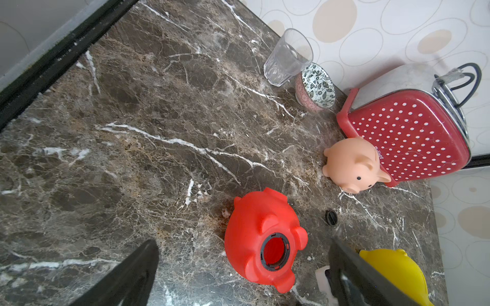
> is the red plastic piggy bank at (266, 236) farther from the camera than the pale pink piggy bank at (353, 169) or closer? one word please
closer
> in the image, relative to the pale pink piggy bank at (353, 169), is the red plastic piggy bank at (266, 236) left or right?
left
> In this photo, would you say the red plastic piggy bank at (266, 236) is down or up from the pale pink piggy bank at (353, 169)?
down
